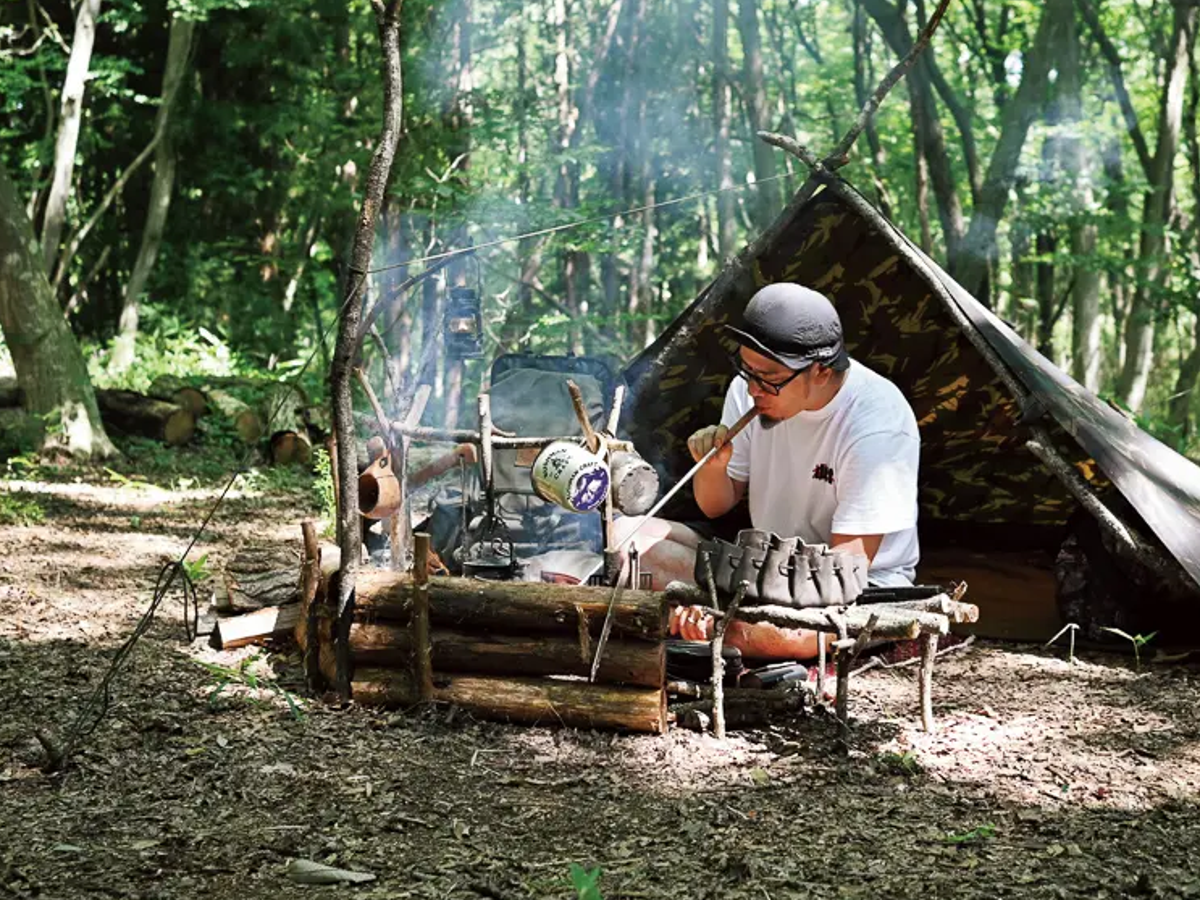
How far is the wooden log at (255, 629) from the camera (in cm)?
463.7
